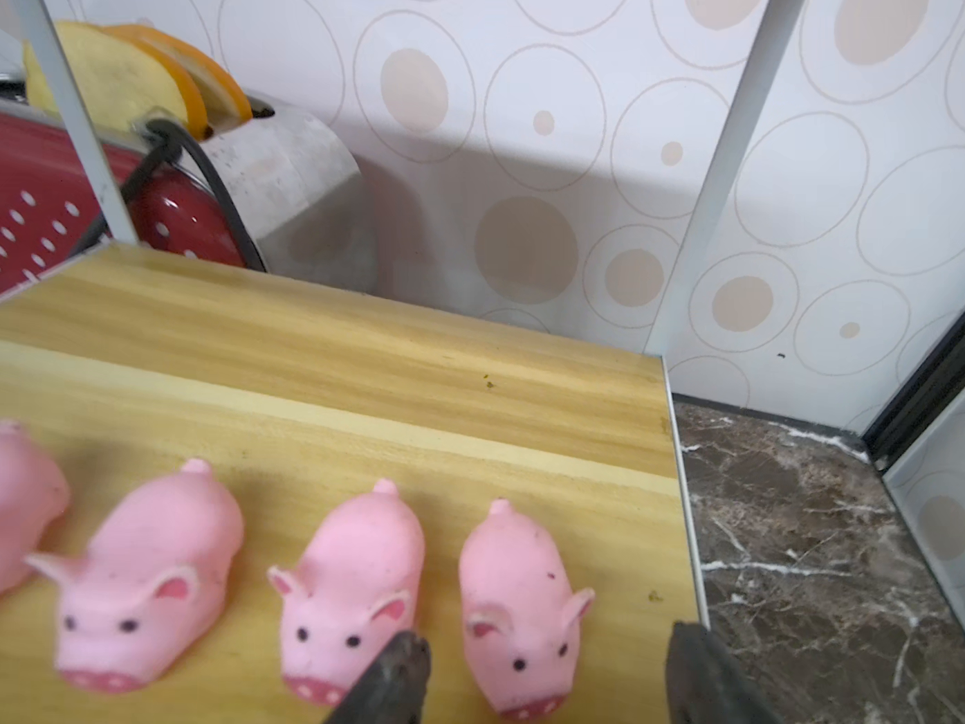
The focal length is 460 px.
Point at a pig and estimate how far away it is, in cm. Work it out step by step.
Location: (143, 590)
Edge pixels: (105, 520), (185, 648)
Size in pixels = sqrt((185 - 105)**2 + (648 - 520)**2) = 151 px
Actual size ~ 3.4 cm
Depth = focal length * actual size / size in pixels = 460 * 3.4 / 151 = 10.4 cm
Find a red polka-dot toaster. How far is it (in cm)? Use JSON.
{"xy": [9, 192], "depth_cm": 24.8}
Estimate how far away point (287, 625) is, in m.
0.11
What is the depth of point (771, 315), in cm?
47.2
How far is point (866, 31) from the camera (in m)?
0.33
